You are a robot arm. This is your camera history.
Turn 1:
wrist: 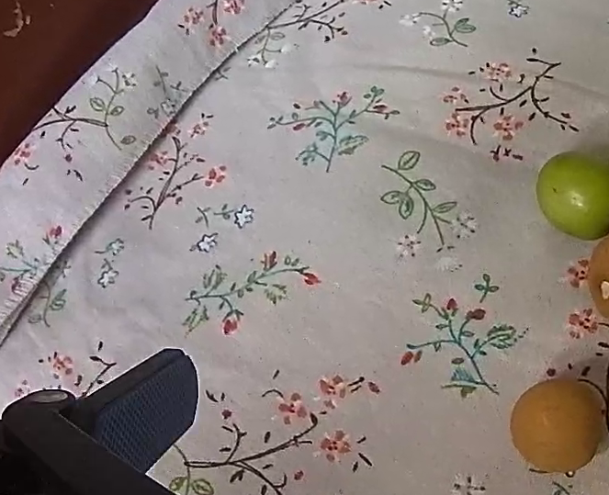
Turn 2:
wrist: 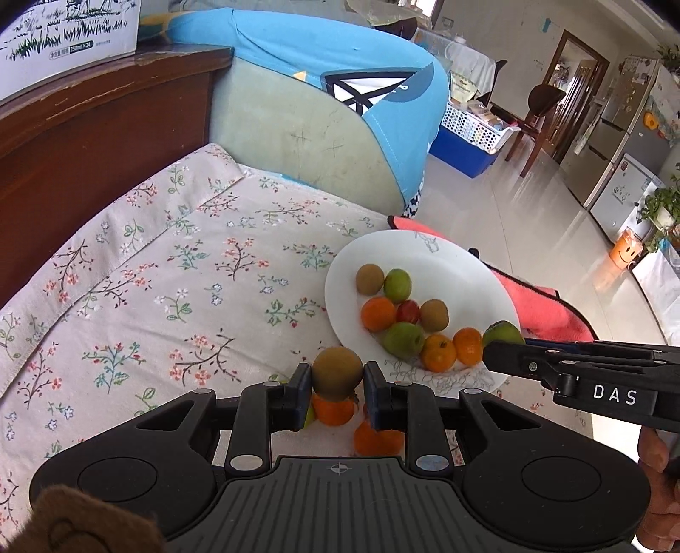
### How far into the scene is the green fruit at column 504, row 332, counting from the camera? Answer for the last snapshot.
0.181 meters

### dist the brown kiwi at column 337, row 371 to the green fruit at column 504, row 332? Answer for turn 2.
0.114 meters

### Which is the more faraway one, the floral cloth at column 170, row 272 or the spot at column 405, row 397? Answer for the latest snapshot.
The floral cloth at column 170, row 272

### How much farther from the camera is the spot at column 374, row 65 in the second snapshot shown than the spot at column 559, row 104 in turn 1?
0.045 meters

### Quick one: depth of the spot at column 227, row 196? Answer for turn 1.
0.298 meters

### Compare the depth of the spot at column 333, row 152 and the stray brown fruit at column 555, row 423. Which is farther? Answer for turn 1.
The spot at column 333, row 152

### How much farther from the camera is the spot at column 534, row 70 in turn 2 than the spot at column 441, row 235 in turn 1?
2.764 meters

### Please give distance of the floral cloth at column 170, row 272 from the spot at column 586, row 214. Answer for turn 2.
3.226 meters

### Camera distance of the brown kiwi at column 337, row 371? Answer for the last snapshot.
0.140 meters

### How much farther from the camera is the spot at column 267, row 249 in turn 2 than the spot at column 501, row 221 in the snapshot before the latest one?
0.075 meters

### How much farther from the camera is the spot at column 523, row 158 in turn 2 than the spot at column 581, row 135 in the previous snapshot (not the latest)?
2.027 meters

